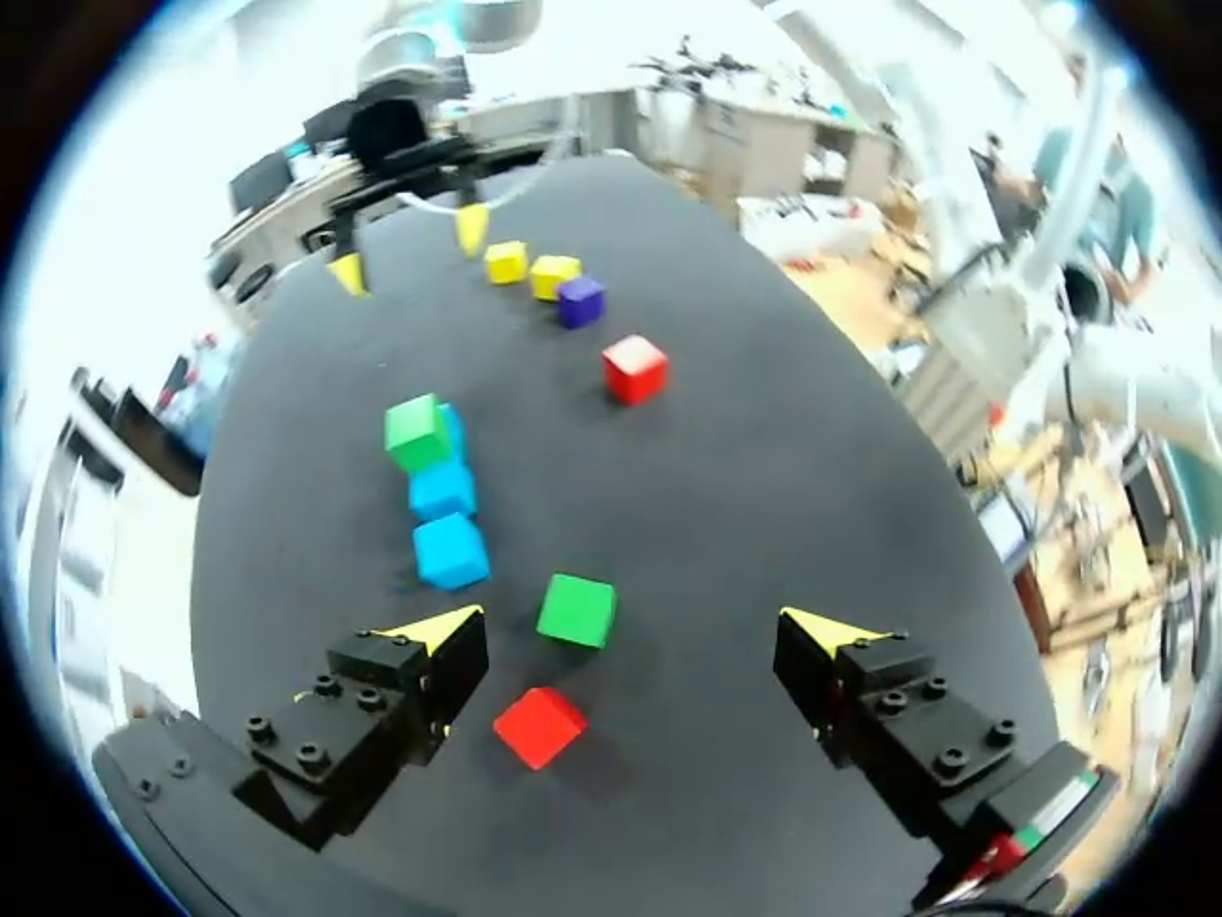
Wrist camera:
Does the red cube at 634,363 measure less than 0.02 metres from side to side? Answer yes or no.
No.

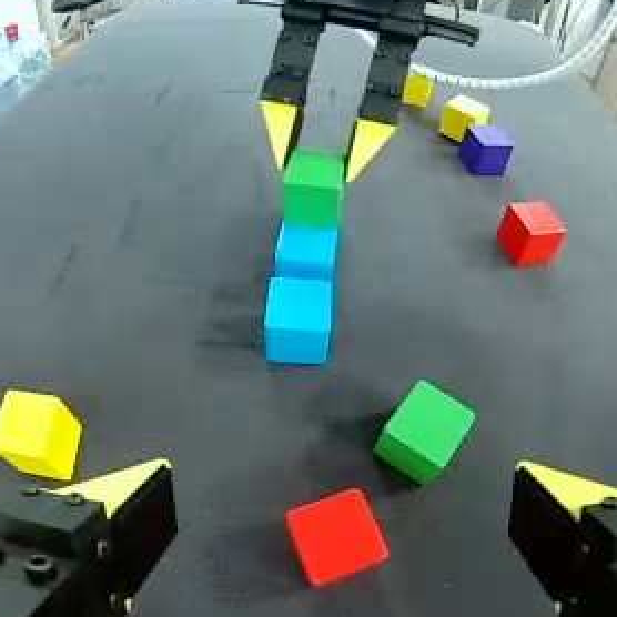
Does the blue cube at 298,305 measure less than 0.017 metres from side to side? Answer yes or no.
No.

